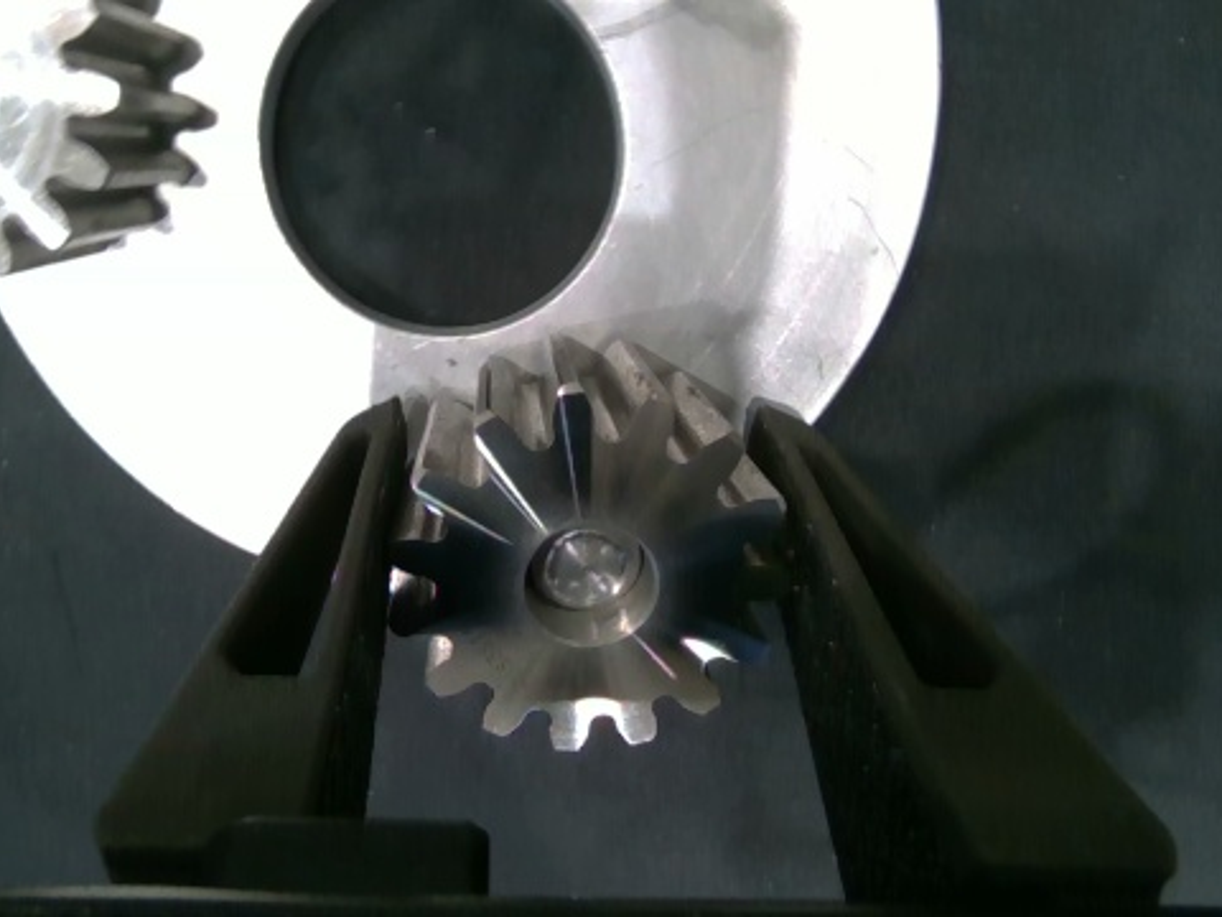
Input: Let me know whether the larger gear at pixel <594, 520> exceeds 2 cm in width.
Output: Yes.
Input: Not the pixel distance, the real one: how far is the larger gear at pixel <594, 520> from the round metal plate at pixel <210, 365>? Answer in a sentence.
Output: The round metal plate at pixel <210, 365> lies at a distance from the larger gear at pixel <594, 520> of about 6.7 cm.
